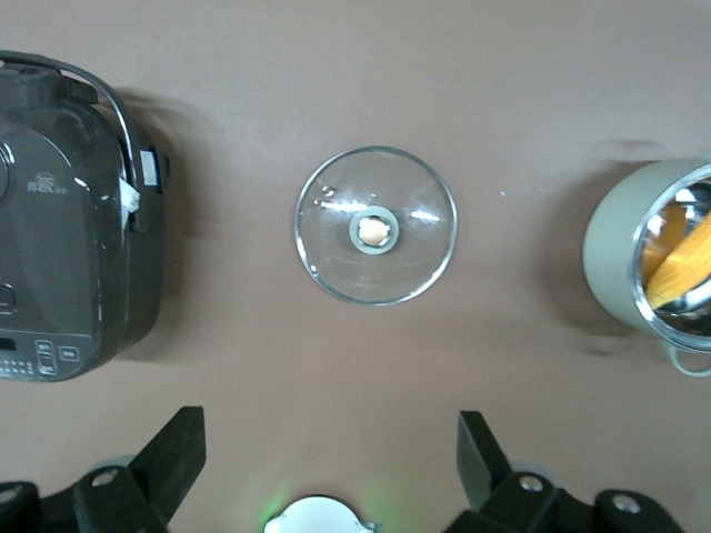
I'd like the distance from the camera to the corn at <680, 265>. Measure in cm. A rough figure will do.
Roughly 58 cm.
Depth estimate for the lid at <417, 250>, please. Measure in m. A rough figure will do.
About 0.66 m.
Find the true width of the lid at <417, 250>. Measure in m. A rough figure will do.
Roughly 0.24 m.
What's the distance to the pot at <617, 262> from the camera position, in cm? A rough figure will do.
The pot at <617, 262> sits about 54 cm away.
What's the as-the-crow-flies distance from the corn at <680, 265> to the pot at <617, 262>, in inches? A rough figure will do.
Estimated: 5 in.
